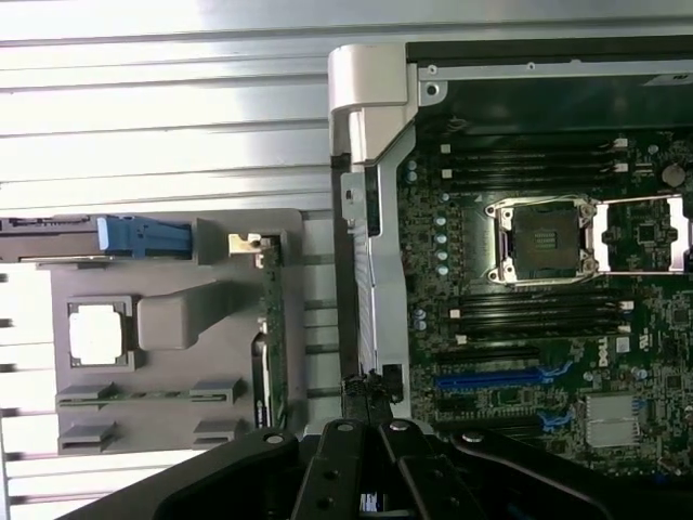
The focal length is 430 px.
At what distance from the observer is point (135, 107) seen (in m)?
0.370

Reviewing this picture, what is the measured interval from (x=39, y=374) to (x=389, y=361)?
34.0 cm

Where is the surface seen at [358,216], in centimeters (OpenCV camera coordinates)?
(0.7, -2.6, 22.5)

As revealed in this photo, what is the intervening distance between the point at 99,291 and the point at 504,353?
35.3cm

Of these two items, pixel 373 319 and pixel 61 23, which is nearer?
pixel 373 319

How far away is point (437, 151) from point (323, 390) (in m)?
0.230

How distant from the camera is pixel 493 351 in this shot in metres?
0.363

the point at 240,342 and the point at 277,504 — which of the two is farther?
the point at 240,342

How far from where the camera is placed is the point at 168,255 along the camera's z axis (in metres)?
0.301

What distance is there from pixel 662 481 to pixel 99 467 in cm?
50.4

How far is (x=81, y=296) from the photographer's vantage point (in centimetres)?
36.0

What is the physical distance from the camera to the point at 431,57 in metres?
0.208

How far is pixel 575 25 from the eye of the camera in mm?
374

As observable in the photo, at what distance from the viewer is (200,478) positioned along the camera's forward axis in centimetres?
8.4

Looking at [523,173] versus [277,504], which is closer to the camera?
[277,504]

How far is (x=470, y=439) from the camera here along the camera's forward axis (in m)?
0.102

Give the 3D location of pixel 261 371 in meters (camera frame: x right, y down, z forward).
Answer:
(-0.059, 0.075, 0.300)

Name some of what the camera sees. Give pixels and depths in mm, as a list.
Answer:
- gpu (271, 324): 300 mm
- tray (184, 308): 233 mm
- CPU socket (541, 237): 362 mm
